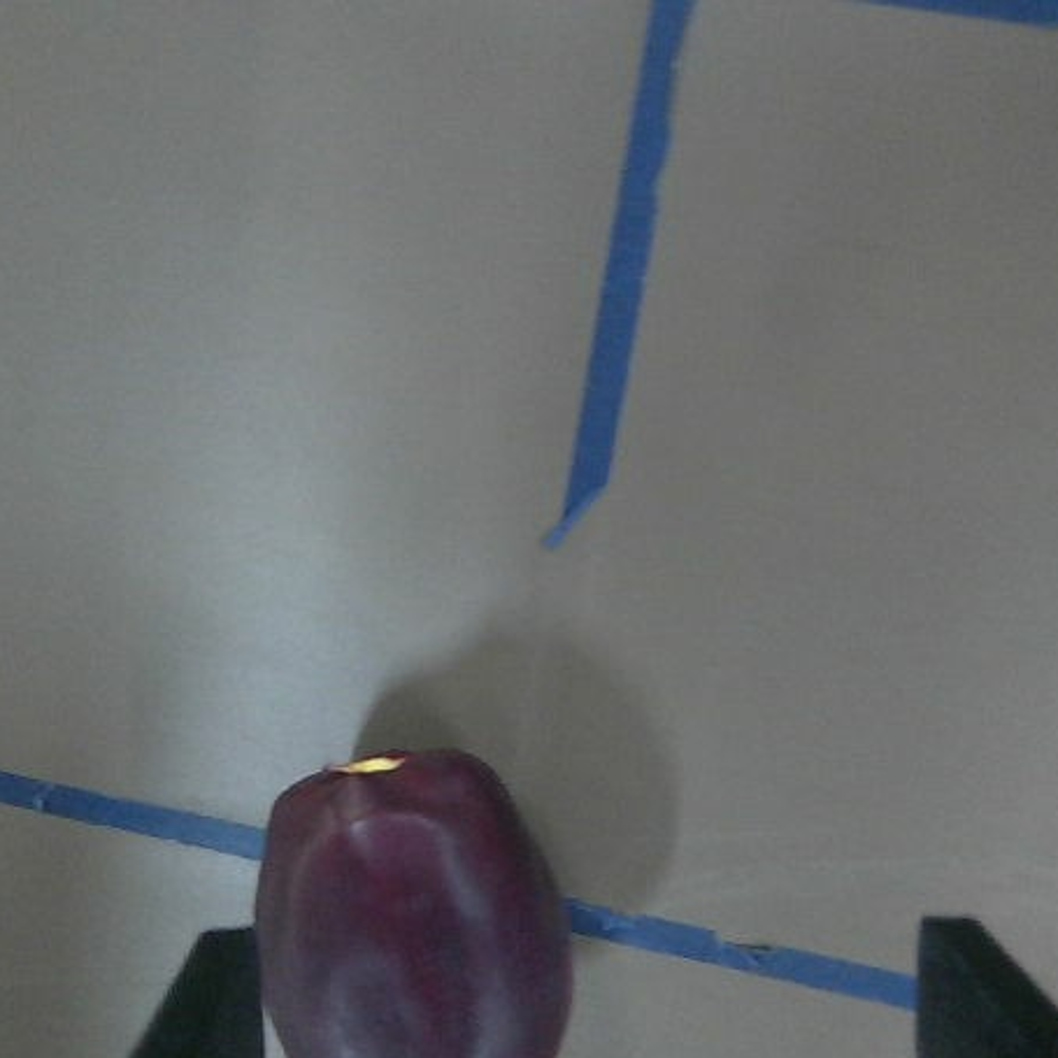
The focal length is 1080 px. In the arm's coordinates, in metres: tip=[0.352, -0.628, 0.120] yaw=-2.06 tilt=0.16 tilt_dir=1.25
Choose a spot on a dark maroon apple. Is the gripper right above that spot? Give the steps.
Dark maroon apple: at (408, 905)
Going straight down, the gripper lands at: (621, 716)
Gap right in the image ≈ -0.044 m
Gap up in the image ≈ -0.026 m
Image right, in the arm's axes = (cos(yaw), sin(yaw)) = (cos(-2.06), sin(-2.06)) = (-0.470, -0.883)
Image up, in the arm's axes = (-sin(yaw), cos(yaw)) = (0.883, -0.470)
Move = gap right · image right + gap up · image up = -0.044 · (-0.470, -0.883) + (-0.026) · (0.883, -0.470) = (-0.002, 0.051) m
Target = tip + move = (0.352, -0.628) + (-0.002, 0.051) = (0.350, -0.577) m
Distance to move = √((-0.002)² + 0.051²) = 0.051 m
Lined up (within 0.02 m)? 0.051 ≥ 0.02, so no
